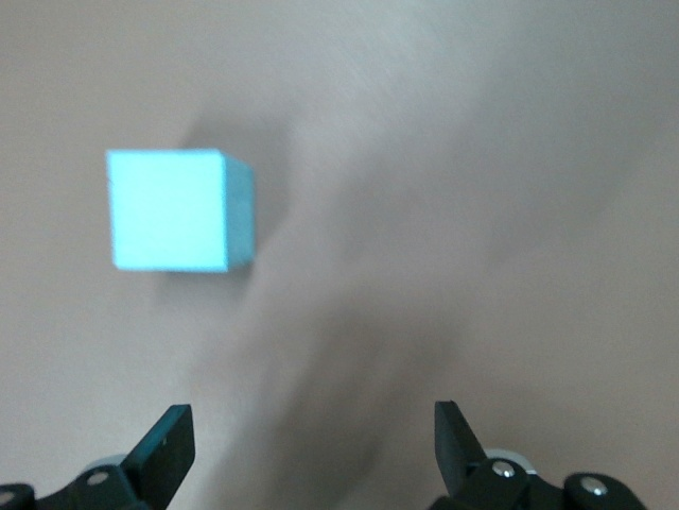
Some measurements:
Say the depth of the blue block. Round it.
Roughly 21 cm.
What lateral correction lines the TCP up with the blue block? Round it.
7 cm to the left.
